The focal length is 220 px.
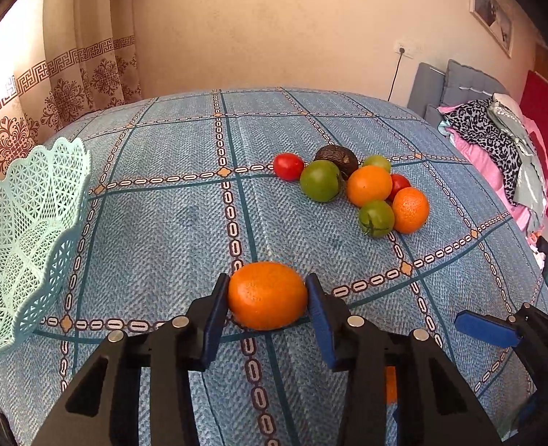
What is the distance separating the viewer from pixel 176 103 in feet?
1.031

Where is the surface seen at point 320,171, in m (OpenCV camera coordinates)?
(0.036, -0.040, 0.169)

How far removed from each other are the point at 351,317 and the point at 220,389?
0.258 ft

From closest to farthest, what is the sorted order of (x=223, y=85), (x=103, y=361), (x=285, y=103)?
(x=103, y=361)
(x=285, y=103)
(x=223, y=85)

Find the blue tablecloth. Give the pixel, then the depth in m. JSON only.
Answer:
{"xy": [167, 240], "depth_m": 0.147}

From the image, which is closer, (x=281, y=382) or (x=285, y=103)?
(x=281, y=382)

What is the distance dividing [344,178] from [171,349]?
17.6cm

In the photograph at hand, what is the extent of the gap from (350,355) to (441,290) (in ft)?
0.444

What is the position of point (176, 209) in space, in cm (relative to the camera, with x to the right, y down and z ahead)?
(-7.7, -1.1, 16.5)

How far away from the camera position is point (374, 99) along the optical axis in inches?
16.47

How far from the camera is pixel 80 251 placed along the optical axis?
0.411 feet

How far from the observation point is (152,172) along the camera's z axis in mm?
188

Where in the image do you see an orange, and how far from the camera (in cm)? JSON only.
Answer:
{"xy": [268, 295], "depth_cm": 10.0}

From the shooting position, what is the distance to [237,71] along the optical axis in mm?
941

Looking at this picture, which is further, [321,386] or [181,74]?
[181,74]

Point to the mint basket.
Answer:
(26, 233)

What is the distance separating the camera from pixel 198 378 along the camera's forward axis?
94 millimetres

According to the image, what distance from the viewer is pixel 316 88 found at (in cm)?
111.8

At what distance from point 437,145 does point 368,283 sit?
0.325 metres

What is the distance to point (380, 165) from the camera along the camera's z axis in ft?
0.633
